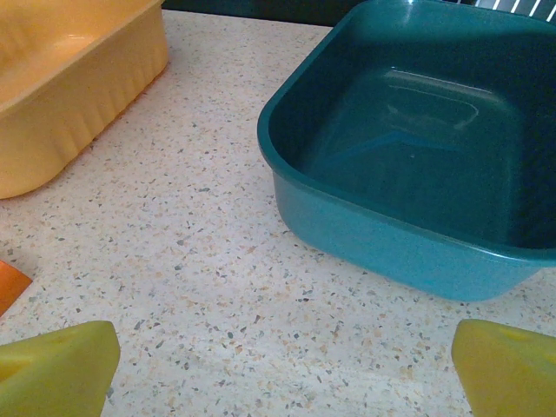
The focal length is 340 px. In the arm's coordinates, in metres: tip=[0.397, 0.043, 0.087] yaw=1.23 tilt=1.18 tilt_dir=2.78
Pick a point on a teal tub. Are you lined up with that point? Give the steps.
Teal tub: pixel (391, 243)
Going straight down, the gripper lands at: (279, 402)
Gap right in the image ≈ 0.048 m
Gap up in the image ≈ 0.052 m
Image right, in the arm's axes = (cos(yaw), sin(yaw)) = (cos(1.23), sin(1.23)) = (0.334, 0.942)
Image up, in the arm's axes = (-sin(yaw), cos(yaw)) = (-0.942, 0.334)
Move = gap right * image right + gap up * image up = 0.048 * (0.334, 0.942) + 0.052 * (-0.942, 0.334) = (-0.033, 0.063) m
New position = tip + move = (0.397, 0.043) + (-0.033, 0.063) = (0.364, 0.106) m
Distance to move = sqrt((-0.033)^2 + 0.063^2) = 0.071 m
Lined up (within 0.02 m)? 0.071 >= 0.02, so no
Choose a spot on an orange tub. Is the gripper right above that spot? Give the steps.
Orange tub: pixel (69, 104)
Going straight down, the gripper lands at: (279, 402)
Gap right in the image ≈ -0.140 m
Gap up in the image ≈ 0.168 m
Image right, in the arm's axes = (cos(yaw), sin(yaw)) = (cos(1.23), sin(1.23)) = (0.334, 0.942)
Image up, in the arm's axes = (-sin(yaw), cos(yaw)) = (-0.942, 0.334)
Move = gap right * image right + gap up * image up = -0.140 * (0.334, 0.942) + 0.168 * (-0.942, 0.334) = (-0.205, -0.076) m
New position = tip + move = (0.397, 0.043) + (-0.205, -0.076) = (0.192, -0.033) m
Distance to move = sqrt((-0.205)^2 + (-0.076)^2) = 0.219 m
Lined up (within 0.02 m)? 0.219 >= 0.02, so no
